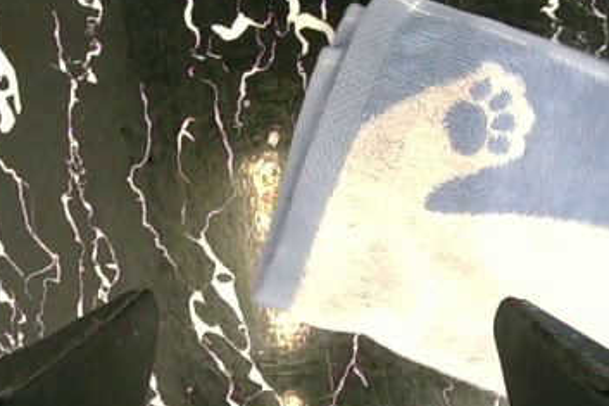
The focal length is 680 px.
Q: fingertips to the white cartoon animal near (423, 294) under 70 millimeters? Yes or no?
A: No.
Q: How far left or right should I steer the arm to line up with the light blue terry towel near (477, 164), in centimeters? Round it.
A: 6 centimeters right, approximately.
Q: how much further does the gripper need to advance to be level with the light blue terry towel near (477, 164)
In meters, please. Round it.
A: Roughly 0.11 meters ahead of the tips.
